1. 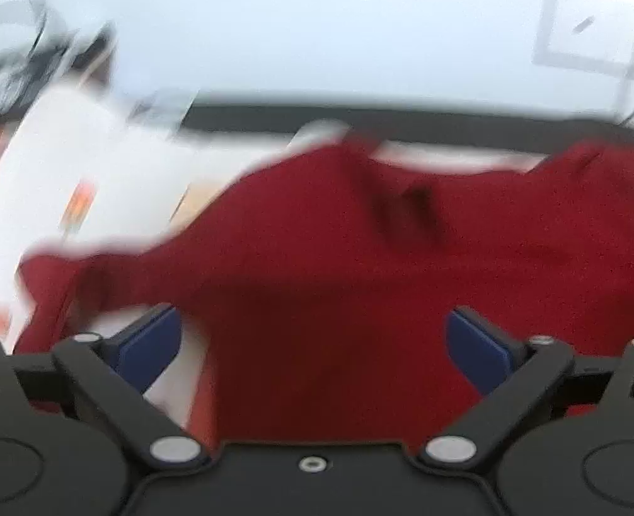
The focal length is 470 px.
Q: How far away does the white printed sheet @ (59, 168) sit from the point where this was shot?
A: 37.2 cm
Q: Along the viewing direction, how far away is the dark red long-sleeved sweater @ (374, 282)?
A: 34.2 cm
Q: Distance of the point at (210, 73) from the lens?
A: 53.2 cm
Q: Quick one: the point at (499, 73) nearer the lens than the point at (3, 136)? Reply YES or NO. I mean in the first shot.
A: NO
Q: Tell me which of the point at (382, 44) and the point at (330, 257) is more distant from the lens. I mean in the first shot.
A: the point at (382, 44)
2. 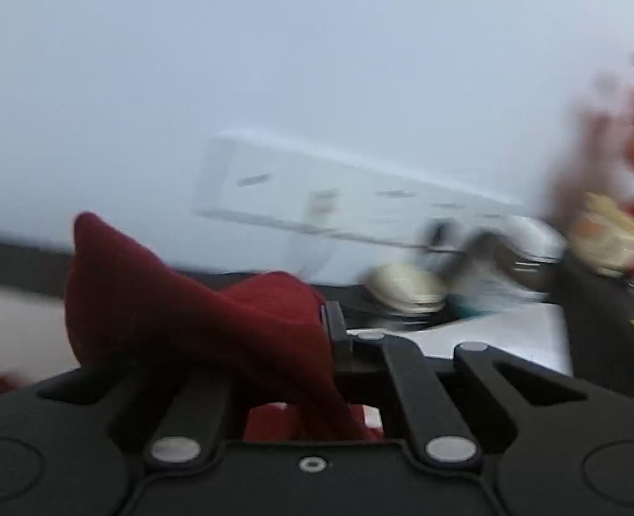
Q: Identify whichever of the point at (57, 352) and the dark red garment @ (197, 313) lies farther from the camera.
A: the point at (57, 352)
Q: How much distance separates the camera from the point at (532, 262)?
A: 51.0 cm
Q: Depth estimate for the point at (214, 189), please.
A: 48.3 cm
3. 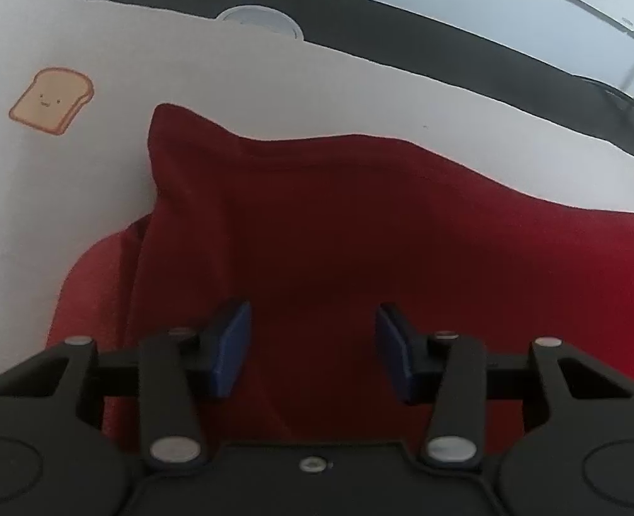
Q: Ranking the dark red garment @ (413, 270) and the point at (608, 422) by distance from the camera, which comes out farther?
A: the dark red garment @ (413, 270)
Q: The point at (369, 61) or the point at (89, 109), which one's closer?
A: the point at (89, 109)
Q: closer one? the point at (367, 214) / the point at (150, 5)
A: the point at (367, 214)
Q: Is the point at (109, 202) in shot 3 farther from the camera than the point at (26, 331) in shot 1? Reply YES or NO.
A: NO
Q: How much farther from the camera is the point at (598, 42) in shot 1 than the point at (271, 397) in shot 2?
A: 31.6 cm
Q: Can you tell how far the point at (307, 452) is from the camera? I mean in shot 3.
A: 6.4 cm
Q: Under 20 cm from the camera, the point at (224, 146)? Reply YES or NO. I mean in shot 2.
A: NO
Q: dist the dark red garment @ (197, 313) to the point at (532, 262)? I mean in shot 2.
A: 50.2 cm
